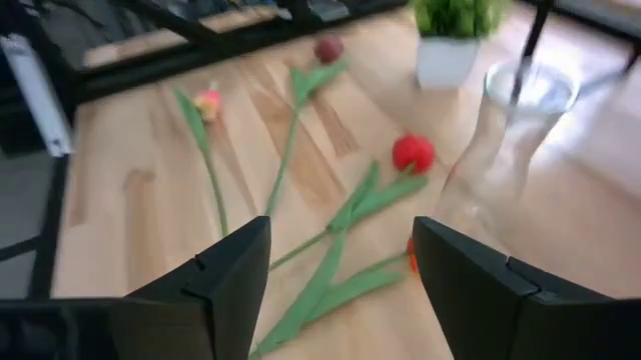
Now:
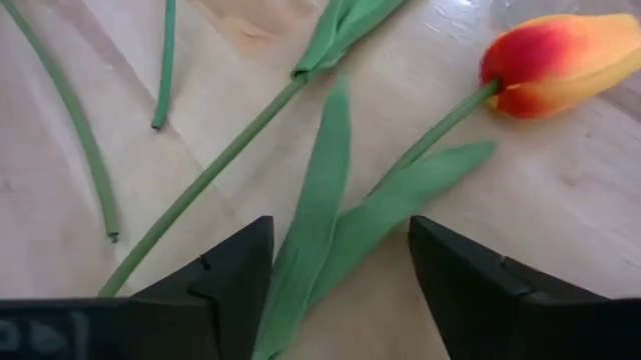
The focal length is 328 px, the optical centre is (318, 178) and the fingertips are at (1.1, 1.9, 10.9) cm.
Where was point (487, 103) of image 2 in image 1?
[408, 258]
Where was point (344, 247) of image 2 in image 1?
[325, 302]
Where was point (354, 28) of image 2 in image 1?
[358, 213]
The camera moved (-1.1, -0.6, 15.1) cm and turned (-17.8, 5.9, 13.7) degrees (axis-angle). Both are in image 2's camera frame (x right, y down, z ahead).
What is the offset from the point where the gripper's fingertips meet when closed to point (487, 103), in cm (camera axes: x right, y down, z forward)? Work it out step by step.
In image 1: (408, 258)
Lens distortion: small
Without the rotation = (408, 258) rotated by (17.8, -5.9, -13.7) degrees = (375, 136)
Disparity in x = 375 - 487 = -112 px
Pixels from centre = 375 - 318 = 57 px
Depth = (focal length * move right - pixels from centre * move ahead) / disparity = (328 * (-1.1) - 57 * 15.1) / (-112) = (-360.8 - 860.7) / (-112) = -1221.5 / (-112) = 10.9 cm
Right of the camera = (x - centre x) * depth / focal length = (487 - 318) * 10.9 / 328 = 5.6 cm
Down from the camera = (y - centre y) * depth / focal length = (103 - 178) * 10.9 / 328 = -2.5 cm
Offset = (right, down, depth) - fingertips = (5.6, -2.5, 10.9) - (1.1, 1.9, 10.9) = (4.5, -4.4, 0.0) cm
Would closing now pinch that exact spot? no
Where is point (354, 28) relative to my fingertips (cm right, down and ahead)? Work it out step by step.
In image 1: (358, 213)
Lens distortion: small
Without the rotation = (358, 213) rotated by (17.8, -5.9, -13.7) degrees = (319, 104)
Disparity in y = 104 - 28 = 76 px
Pixels from centre = 104 - 178 = -74 px
Depth = (focal length * move down - pixels from centre * move ahead) / disparity = (328 * (-0.6) - (-74) * 15.1) / 76 = (-196.8 - (-1117.4)) / 76 = 920.6 / 76 = 12.1 cm
Right of the camera = (x - centre x) * depth / focal length = (354 - 318) * 12.1 / 328 = 1.3 cm
Down from the camera = (y - centre y) * depth / focal length = (28 - 178) * 12.1 / 328 = -5.5 cm
Offset = (right, down, depth) - fingertips = (1.3, -5.5, 12.1) - (1.1, 1.9, 10.9) = (0.2, -7.4, 1.2) cm
Would closing now pinch that exact spot? no
